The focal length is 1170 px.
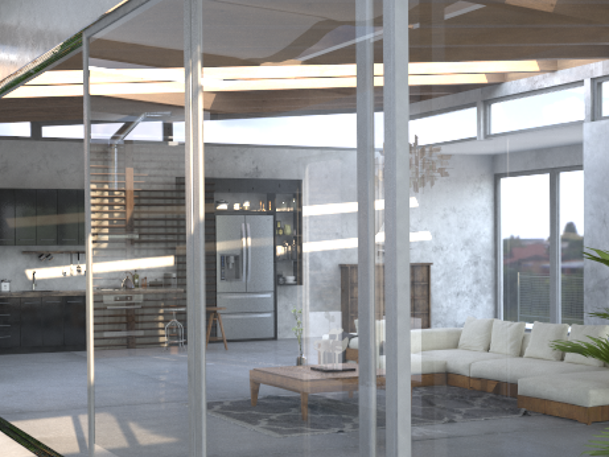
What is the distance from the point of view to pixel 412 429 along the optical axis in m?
3.78

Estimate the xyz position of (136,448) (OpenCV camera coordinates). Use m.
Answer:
(-0.89, 1.16, 6.15)

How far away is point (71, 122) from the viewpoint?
17.1 meters

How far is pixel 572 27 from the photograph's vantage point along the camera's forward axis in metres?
3.07

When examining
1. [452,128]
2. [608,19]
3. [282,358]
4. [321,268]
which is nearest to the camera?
[608,19]

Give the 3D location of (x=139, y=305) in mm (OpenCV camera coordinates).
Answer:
(-860, 403, 6094)

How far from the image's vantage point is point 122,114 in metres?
6.34

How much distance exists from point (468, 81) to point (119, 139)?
3249 mm

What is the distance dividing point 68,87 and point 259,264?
9783 millimetres

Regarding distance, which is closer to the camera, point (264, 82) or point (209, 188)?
point (264, 82)

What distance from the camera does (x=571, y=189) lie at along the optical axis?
307 cm

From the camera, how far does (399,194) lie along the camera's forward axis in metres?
3.71

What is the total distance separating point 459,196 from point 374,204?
382 mm

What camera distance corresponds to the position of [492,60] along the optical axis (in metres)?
3.39

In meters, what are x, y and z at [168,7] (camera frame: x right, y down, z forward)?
(-0.65, -1.06, 5.66)

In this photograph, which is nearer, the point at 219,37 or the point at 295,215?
the point at 295,215

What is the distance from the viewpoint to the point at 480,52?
3445mm

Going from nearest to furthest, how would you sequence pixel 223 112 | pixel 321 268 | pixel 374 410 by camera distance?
pixel 374 410, pixel 321 268, pixel 223 112

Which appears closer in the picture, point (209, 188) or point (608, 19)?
point (608, 19)

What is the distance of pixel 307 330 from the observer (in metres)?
4.30

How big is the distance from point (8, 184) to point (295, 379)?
13.0m

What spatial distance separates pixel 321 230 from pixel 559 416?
52.8 inches

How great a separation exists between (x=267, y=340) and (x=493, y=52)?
66.9 inches
